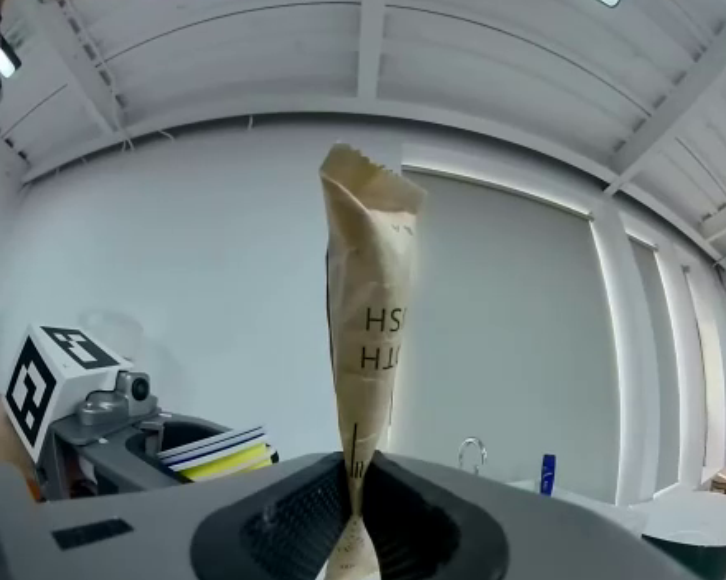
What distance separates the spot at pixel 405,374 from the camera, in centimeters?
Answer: about 101.7 cm
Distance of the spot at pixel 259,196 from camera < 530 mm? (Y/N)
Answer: N
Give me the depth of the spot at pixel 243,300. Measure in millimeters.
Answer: about 949 mm
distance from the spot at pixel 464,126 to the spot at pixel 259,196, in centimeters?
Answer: about 119.8 cm
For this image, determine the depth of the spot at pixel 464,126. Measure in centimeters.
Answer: about 130.0 cm
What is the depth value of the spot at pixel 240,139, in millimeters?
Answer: about 1365 mm
